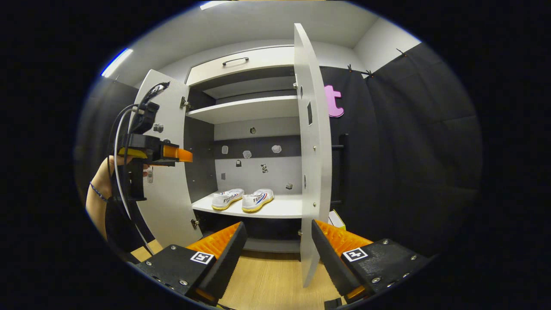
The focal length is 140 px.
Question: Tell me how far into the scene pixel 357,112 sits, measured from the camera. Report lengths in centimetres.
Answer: 86.3 centimetres

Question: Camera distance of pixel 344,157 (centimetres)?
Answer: 88.2 centimetres

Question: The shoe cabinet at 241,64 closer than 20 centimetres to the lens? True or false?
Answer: False

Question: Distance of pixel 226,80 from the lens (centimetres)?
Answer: 54.9 centimetres

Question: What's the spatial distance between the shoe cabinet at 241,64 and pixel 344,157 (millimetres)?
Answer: 898 millimetres

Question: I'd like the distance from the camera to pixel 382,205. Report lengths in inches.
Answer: 30.8 inches

